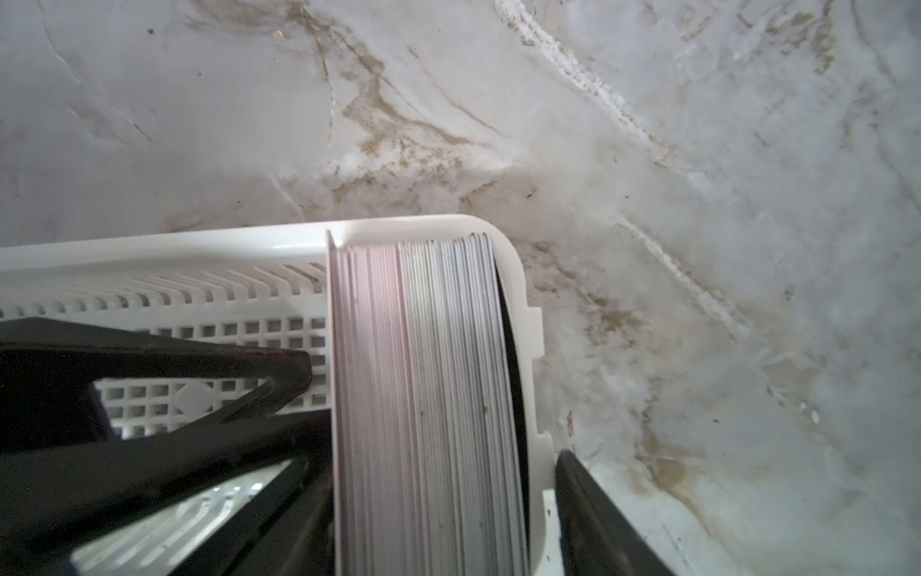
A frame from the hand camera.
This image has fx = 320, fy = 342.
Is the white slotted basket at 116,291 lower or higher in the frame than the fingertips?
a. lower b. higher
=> b
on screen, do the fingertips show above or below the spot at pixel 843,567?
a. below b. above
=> b
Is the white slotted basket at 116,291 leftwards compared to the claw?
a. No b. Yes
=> b
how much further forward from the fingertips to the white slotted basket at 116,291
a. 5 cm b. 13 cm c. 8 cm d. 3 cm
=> a
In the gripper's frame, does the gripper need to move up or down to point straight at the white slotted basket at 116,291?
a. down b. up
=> b
